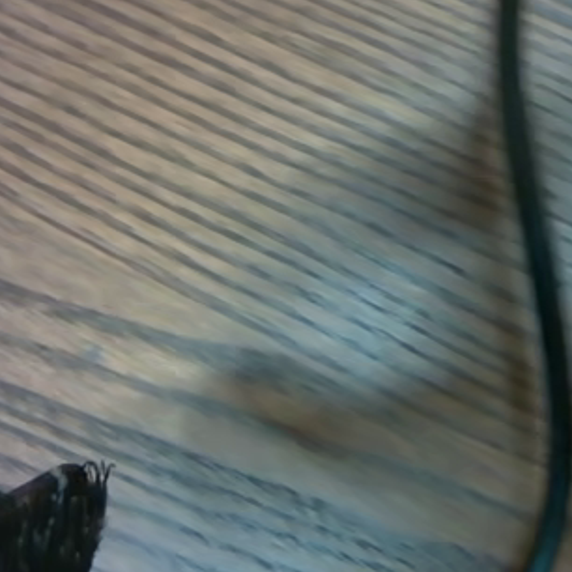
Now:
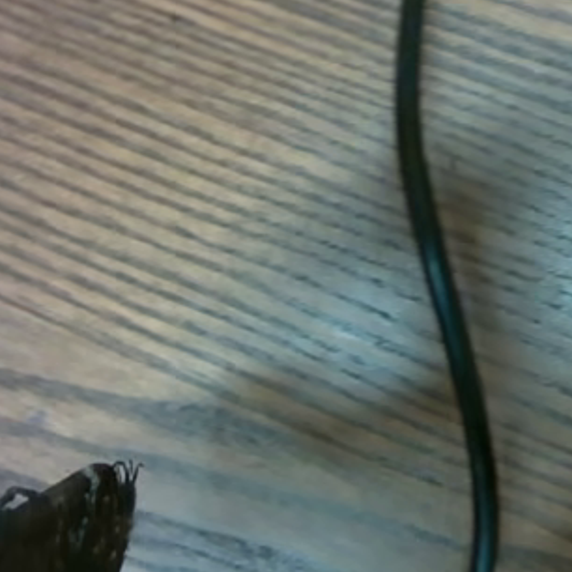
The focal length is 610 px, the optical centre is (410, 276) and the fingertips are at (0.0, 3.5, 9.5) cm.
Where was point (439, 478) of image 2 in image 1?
[502, 442]
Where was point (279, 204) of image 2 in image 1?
[354, 148]
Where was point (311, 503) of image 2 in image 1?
[367, 459]
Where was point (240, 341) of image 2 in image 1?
[304, 287]
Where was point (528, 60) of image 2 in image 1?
out of view
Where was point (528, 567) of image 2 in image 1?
out of view
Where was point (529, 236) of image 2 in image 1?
out of view
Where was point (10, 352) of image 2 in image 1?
[69, 284]
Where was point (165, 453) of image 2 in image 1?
[220, 397]
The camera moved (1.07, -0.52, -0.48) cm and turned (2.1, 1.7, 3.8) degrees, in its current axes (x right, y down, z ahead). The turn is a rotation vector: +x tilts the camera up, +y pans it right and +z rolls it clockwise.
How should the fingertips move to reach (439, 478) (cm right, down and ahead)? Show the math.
Same point in image 1: (502, 442)
Lens distortion: small
Corrected for the turn = (502, 442) rotated by (-2.1, -1.7, -3.8) degrees = (496, 460)
Parallax in x = 496 - 439 = 57 px
Pixels from centre = 496 - 410 = 86 px
Depth = (focal length * move right - pixels from centre * move ahead) / parallax = (610 * 1.07 - 86 * (-0.48)) / 57 = (652.7 - (-41.28)) / 57 = 693.98 / 57 = 12.2 cm
Right of the camera = (x - centre x) * depth / focal length = (439 - 410) * 12.2 / 610 = 0.6 cm
Down from the camera = (y - centre y) * depth / focal length = (478 - 276) * 12.2 / 610 = 4.0 cm
From the fingertips = (right, down, depth) - fingertips = (0.6, 4.0, 12.2) - (0.0, 3.5, 9.5) = (0.6, 0.5, 2.7) cm
Between the fingers? no
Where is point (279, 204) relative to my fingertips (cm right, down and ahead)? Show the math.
Same point in image 1: (354, 148)
Lens distortion: small
Corrected for the turn = (354, 148) rotated by (-2.1, -1.7, -3.8) degrees = (329, 175)
Parallax in x = 329 - 279 = 50 px
Pixels from centre = 329 - 410 = -81 px
Depth = (focal length * move right - pixels from centre * move ahead) / parallax = (610 * 1.07 - (-81) * (-0.48)) / 50 = (652.7 - 38.88) / 50 = 613.82 / 50 = 12.3 cm
Right of the camera = (x - centre x) * depth / focal length = (279 - 410) * 12.3 / 610 = -2.6 cm
Down from the camera = (y - centre y) * depth / focal length = (204 - 276) * 12.3 / 610 = -1.5 cm
From the fingertips = (right, down, depth) - fingertips = (-2.6, -1.5, 12.3) - (0.0, 3.5, 9.5) = (-2.6, -5.0, 2.8) cm
Between the fingers? no
